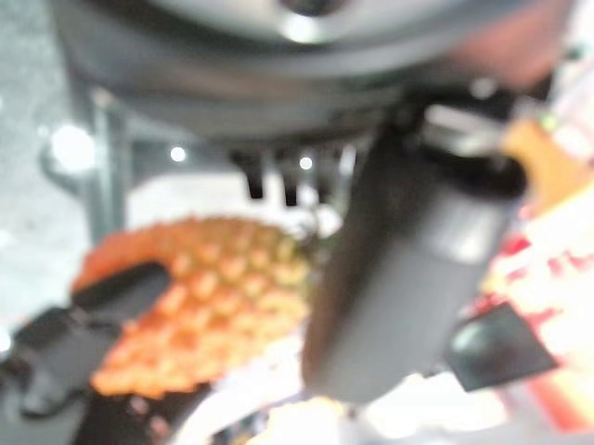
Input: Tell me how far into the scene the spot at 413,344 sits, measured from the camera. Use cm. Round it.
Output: 7 centimeters.
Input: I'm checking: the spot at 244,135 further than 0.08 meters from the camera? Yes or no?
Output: No.
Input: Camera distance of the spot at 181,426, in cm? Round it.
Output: 15 centimeters.
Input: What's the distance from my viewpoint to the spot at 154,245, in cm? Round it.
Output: 11 centimeters.
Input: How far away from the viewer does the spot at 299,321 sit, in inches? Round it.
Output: 5 inches.
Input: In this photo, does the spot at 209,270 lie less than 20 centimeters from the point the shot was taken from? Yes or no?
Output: Yes.
